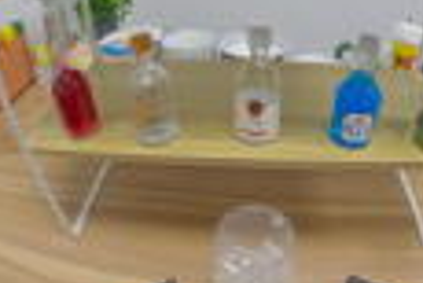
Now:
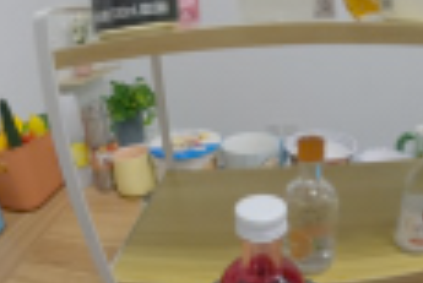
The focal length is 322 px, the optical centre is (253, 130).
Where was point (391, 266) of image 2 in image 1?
[221, 149]
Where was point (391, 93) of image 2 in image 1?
[371, 7]
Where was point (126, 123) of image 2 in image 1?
[100, 22]
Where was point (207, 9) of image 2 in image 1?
out of view
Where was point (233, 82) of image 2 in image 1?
out of view
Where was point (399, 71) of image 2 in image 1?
out of view
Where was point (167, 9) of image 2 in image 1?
out of view
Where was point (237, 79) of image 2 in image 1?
out of view
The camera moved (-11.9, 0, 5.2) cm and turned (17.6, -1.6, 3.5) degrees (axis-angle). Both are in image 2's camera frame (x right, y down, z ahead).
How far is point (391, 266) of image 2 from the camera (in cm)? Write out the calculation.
In image 1: (221, 149)
Lens distortion: too large to triangulate
Depth: about 20.9 cm
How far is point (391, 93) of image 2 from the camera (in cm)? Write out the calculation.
In image 1: (371, 7)
Lens distortion: too large to triangulate
Depth: about 200.1 cm
